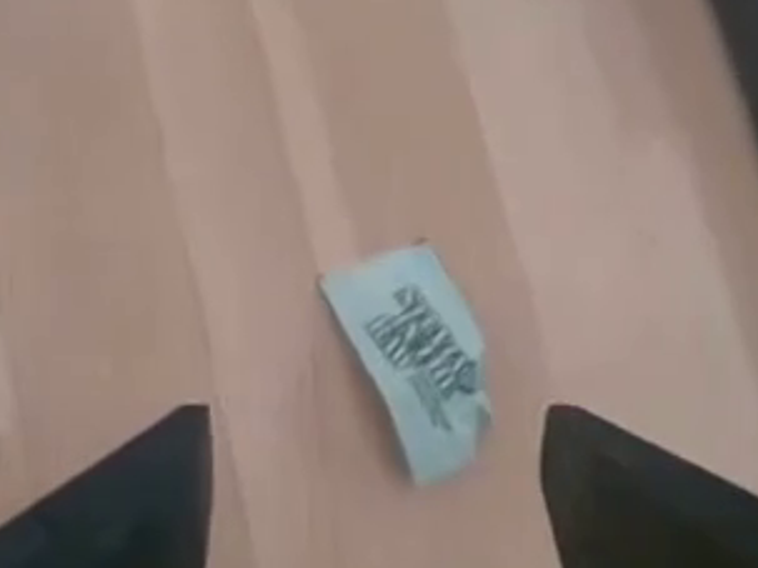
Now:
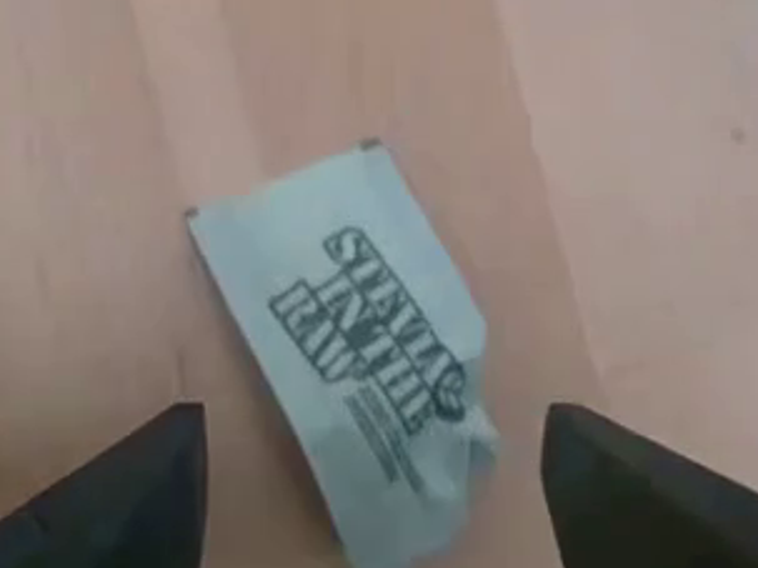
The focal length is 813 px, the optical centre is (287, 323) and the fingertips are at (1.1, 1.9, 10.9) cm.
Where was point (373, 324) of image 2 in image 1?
[422, 339]
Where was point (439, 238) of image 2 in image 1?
[460, 293]
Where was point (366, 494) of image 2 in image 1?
[421, 431]
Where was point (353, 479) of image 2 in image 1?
[414, 422]
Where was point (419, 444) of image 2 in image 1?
[449, 405]
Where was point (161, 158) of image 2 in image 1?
[304, 247]
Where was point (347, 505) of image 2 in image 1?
[411, 437]
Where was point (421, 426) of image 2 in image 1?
[450, 395]
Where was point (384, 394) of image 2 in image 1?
[429, 376]
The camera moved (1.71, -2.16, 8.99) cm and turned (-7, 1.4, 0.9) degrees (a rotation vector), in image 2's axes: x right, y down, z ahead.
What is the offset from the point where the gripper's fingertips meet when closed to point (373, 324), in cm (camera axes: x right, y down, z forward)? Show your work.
Same point in image 1: (422, 339)
Lens distortion: small
Without the rotation = (422, 339) rotated by (7, -1.4, -0.9) degrees = (402, 238)
Disparity in y = 238 − 324 = -86 px
Pixels from centre = 238 − 323 = -85 px
Depth = (focal length × move down − pixels from centre × move ahead) ÷ disparity = (813 × (-2.16) − (-85) × 8.99) ÷ (-86) = (-1756.08 − (-764.15)) ÷ (-86) = -991.93 ÷ (-86) = 11.5 cm
Right of the camera = (x − centre x) × depth ÷ focal length = (373 − 287) × 11.5 ÷ 813 = 1.2 cm
Down from the camera = (y − centre y) × depth ÷ focal length = (324 − 323) × 11.5 ÷ 813 = 0.0 cm
Offset = (right, down, depth) − fingertips = (1.2, 0.0, 11.5) − (1.1, 1.9, 10.9) = (0.1, -1.9, 0.6) cm
Between the fingers? maybe
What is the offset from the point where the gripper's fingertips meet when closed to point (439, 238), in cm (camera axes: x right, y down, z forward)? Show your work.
Same point in image 1: (460, 293)
Lens distortion: small
Without the rotation = (460, 293) rotated by (7, -1.4, -0.9) degrees = (440, 190)
Disparity in y = 190 − 238 = -48 px
Pixels from centre = 190 − 323 = -133 px
Depth = (focal length × move down − pixels from centre × move ahead) ÷ disparity = (813 × (-2.16) − (-133) × 8.99) ÷ (-48) = (-1756.08 − (-1195.67)) ÷ (-48) = -560.41 ÷ (-48) = 11.7 cm
Right of the camera = (x − centre x) × depth ÷ focal length = (439 − 287) × 11.7 ÷ 813 = 2.2 cm
Down from the camera = (y − centre y) × depth ÷ focal length = (238 − 323) × 11.7 ÷ 813 = -1.2 cm
Offset = (right, down, depth) − fingertips = (2.2, -1.2, 11.7) − (1.1, 1.9, 10.9) = (1.1, -3.1, 0.8) cm
Between the fingers? no
